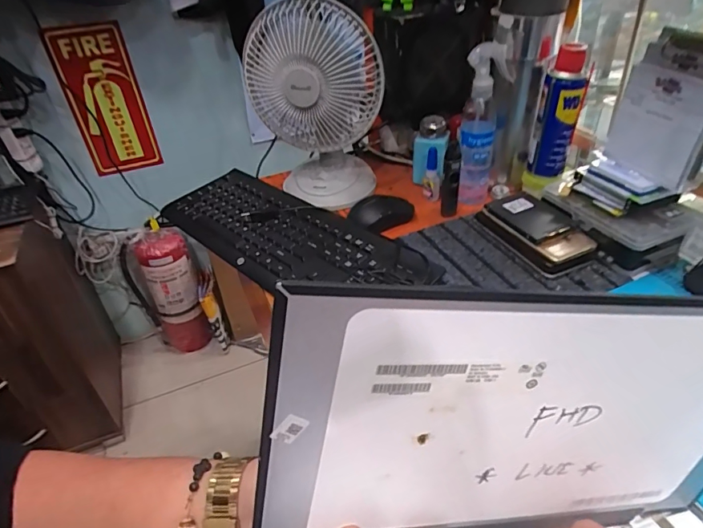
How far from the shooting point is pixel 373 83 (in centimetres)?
59.5

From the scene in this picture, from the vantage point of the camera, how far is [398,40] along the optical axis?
0.66m

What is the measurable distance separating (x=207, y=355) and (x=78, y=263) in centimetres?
48.7

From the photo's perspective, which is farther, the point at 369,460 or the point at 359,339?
the point at 369,460

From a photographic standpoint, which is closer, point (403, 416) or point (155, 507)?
point (403, 416)

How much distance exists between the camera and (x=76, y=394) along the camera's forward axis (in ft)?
4.03

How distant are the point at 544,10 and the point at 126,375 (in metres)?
1.54

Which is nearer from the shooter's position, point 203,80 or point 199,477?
point 199,477

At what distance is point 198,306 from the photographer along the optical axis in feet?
4.82

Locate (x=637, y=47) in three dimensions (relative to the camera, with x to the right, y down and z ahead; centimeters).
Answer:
(32.4, -24.4, 51.5)

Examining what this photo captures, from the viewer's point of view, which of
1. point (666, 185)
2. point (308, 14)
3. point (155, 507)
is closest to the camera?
point (155, 507)

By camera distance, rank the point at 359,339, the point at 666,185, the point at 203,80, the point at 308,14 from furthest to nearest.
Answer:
the point at 203,80, the point at 308,14, the point at 666,185, the point at 359,339

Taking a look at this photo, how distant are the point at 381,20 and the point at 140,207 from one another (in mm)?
1082

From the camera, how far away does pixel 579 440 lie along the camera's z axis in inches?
10.13

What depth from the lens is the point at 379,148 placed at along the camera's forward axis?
843mm

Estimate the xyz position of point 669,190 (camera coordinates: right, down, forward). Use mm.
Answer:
(355, -82, 508)

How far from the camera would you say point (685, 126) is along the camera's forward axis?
47.0cm

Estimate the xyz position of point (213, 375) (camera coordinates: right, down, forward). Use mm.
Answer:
(-444, 358, 1469)

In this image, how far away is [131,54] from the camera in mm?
1155

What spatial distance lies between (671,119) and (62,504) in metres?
0.64

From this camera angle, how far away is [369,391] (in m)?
0.21

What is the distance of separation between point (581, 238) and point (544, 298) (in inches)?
15.87

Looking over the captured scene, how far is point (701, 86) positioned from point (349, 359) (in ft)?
1.57
